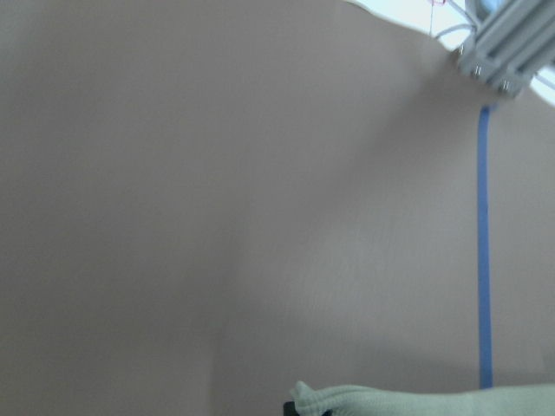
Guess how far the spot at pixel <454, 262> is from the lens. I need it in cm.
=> About 28.8cm.
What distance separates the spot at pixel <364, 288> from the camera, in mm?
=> About 257mm.
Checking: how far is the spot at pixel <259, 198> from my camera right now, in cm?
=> About 26.0cm.
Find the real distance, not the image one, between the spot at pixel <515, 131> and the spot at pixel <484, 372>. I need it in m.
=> About 0.230m.
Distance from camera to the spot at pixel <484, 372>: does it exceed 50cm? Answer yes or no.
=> No.
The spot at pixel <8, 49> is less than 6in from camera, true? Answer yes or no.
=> No.
